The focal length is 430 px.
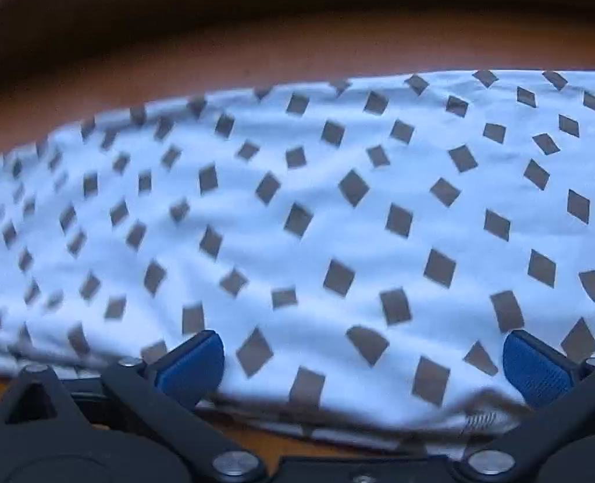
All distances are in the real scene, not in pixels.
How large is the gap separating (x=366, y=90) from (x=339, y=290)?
125 mm

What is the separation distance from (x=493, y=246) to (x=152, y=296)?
14.9 cm

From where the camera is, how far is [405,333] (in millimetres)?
152

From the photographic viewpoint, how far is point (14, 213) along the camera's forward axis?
0.25m

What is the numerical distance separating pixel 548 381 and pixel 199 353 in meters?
0.10

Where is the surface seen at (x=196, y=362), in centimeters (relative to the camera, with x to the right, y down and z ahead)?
(-3.0, 3.5, 12.0)

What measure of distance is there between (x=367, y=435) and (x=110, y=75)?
1.077ft

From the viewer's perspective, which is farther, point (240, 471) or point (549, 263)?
point (549, 263)

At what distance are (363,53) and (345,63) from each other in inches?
0.66

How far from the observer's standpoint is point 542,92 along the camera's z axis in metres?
0.21

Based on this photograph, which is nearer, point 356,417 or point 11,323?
point 356,417

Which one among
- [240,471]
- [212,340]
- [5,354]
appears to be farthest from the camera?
[5,354]

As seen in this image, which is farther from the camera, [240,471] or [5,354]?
[5,354]

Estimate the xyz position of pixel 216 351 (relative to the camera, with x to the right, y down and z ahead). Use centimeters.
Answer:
(-2.7, 3.5, 13.4)

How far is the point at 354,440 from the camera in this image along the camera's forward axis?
0.462 ft

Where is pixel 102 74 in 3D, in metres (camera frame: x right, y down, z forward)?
(-0.172, -0.139, 0.326)

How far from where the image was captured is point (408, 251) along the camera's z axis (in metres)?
0.17

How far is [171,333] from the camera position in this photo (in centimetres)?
17.2

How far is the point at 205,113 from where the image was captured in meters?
0.25

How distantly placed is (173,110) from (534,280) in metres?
0.23

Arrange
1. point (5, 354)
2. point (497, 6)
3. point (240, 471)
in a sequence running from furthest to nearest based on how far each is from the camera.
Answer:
point (497, 6) > point (5, 354) > point (240, 471)

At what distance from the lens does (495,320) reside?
148mm

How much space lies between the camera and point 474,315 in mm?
151
